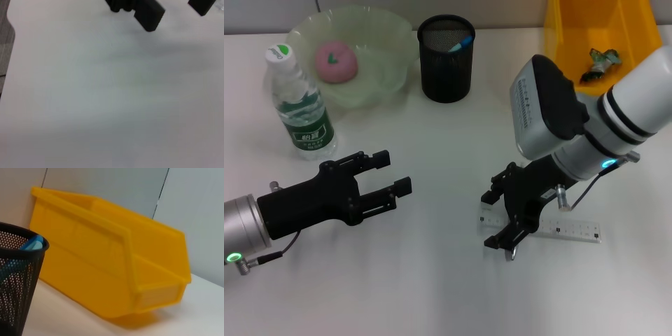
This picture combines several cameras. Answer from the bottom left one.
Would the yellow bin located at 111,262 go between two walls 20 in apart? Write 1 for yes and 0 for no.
1
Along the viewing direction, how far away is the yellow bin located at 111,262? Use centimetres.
46.9 cm.
